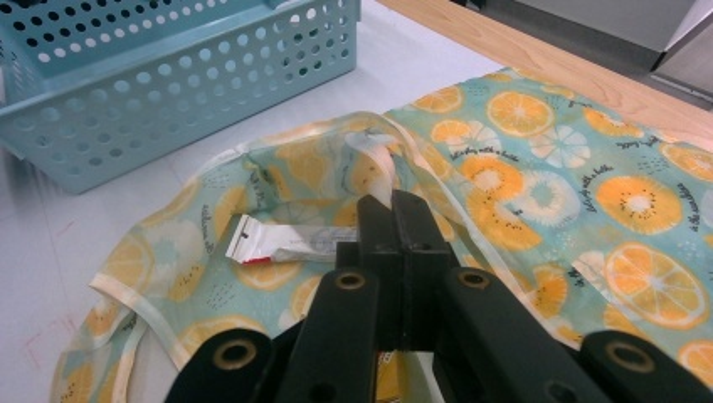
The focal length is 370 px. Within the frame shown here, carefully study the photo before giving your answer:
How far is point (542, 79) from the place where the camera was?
1.071ft

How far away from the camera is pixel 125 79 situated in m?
0.242

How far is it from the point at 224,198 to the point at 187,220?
2.5 cm

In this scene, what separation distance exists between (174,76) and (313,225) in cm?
15.0

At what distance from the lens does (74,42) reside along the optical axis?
1.221 ft

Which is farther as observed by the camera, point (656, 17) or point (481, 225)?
point (656, 17)

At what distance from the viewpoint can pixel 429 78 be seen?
343 mm

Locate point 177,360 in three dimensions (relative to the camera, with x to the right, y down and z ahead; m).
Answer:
(-0.094, 0.084, 0.191)

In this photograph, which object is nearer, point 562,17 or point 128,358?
point 128,358

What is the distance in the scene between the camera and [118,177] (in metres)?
0.288

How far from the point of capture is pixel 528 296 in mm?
206

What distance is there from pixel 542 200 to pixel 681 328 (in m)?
0.098

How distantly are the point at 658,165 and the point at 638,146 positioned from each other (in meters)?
0.019

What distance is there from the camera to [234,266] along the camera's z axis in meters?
0.231

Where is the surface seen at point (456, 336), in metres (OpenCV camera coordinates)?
(0.018, 0.024, 0.065)

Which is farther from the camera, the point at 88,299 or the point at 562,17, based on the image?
the point at 562,17

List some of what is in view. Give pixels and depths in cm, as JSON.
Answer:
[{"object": "blue basket", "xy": [167, 83], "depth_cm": 26.0}]

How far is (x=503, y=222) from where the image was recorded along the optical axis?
23.7 cm
